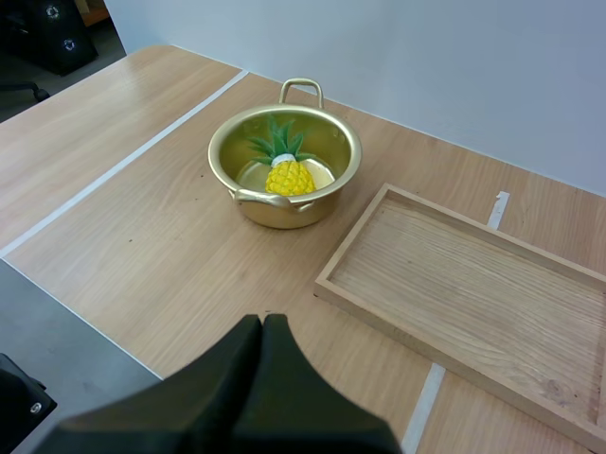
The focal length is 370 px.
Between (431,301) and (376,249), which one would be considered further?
(376,249)

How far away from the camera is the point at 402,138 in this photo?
1.714 feet

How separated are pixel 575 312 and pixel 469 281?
0.10 m

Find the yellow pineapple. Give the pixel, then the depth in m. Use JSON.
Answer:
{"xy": [288, 173], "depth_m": 0.394}

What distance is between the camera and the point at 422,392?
31.1 cm

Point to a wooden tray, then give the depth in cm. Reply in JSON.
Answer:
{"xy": [474, 294], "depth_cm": 36.0}

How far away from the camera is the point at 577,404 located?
29.8 cm

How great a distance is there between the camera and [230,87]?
601 millimetres

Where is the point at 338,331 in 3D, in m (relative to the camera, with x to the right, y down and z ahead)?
(0.030, 0.095, 0.345)

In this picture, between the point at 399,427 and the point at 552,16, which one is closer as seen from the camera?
the point at 399,427

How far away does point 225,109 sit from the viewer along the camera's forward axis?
564mm

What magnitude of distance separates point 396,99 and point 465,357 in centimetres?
36.0

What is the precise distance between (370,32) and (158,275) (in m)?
0.39

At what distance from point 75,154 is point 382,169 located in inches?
16.30

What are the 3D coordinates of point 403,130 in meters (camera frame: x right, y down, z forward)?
(0.142, -0.144, 0.533)

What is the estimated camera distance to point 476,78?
439 millimetres

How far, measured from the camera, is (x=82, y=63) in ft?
6.06

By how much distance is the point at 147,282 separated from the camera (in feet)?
1.23
